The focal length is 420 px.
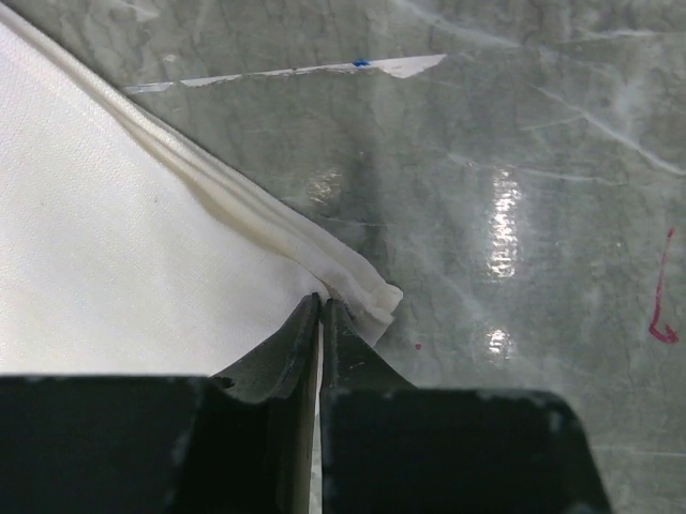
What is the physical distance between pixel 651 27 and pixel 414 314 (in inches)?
4.43

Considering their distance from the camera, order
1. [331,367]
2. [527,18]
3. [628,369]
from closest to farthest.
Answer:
1. [331,367]
2. [527,18]
3. [628,369]

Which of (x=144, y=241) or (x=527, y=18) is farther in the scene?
(x=144, y=241)

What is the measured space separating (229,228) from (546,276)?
0.11 metres

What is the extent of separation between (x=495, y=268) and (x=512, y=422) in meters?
0.12

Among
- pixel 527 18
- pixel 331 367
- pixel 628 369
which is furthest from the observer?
pixel 628 369

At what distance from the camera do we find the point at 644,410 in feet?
0.50

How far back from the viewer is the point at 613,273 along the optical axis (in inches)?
5.51

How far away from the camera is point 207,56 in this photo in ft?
0.46

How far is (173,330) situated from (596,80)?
0.17m

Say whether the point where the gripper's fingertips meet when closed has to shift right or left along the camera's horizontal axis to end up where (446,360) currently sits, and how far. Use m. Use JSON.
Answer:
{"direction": "right", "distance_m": 0.045}

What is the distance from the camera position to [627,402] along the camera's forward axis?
0.496 feet

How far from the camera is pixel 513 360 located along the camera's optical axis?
153 millimetres

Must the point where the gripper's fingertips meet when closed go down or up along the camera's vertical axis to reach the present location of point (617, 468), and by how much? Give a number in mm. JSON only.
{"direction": "down", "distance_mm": 62}

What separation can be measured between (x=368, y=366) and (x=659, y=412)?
13.2cm

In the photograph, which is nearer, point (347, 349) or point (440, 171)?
point (347, 349)

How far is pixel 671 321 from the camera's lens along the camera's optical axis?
14.2cm

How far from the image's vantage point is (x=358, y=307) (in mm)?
153

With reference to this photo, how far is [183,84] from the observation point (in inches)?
5.60

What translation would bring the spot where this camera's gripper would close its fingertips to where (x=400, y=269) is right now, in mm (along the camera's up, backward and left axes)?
(14, 0, -27)

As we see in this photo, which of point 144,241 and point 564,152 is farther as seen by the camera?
point 144,241

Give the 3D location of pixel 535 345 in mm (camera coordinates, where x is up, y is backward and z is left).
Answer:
(-31, -150, -70)

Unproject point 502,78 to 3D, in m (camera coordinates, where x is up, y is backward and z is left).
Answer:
(0.056, -0.129, -0.050)

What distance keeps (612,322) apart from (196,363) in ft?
0.51

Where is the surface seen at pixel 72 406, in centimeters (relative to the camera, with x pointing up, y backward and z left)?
(-1.2, -3.3, 2.1)

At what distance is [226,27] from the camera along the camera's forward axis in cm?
13.6

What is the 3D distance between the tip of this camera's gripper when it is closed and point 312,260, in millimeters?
18
